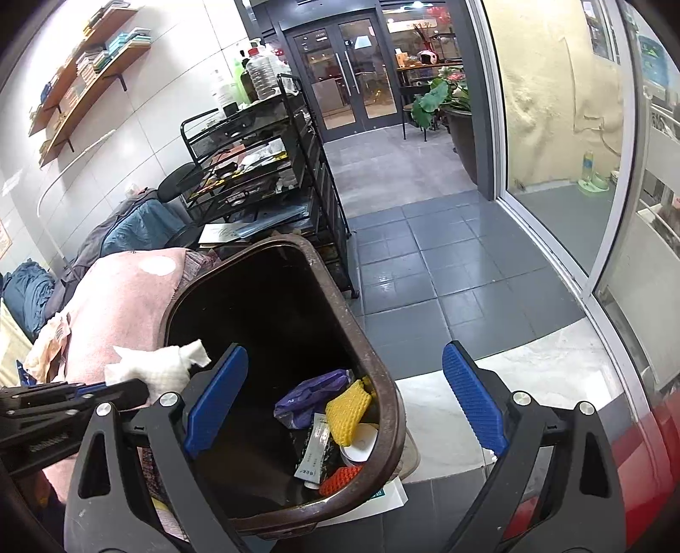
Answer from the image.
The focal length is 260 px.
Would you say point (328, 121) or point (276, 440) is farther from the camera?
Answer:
Between point (328, 121) and point (276, 440), the greater distance from the camera belongs to point (328, 121).
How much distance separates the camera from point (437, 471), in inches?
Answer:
The estimated depth of point (437, 471) from the camera is 20.5 in.
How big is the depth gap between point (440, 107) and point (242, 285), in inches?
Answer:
Subtracting the depth of point (242, 285) from that of point (440, 107) gives 44.7 in.
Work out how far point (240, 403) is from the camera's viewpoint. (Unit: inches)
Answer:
The camera sees point (240, 403) at a depth of 13.5 in.
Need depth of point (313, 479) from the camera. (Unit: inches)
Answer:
Relative to the camera, point (313, 479) sits at a depth of 12.1 in.
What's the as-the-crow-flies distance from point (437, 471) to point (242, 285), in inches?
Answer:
Point (437, 471) and point (242, 285) sit about 26.1 in from each other.
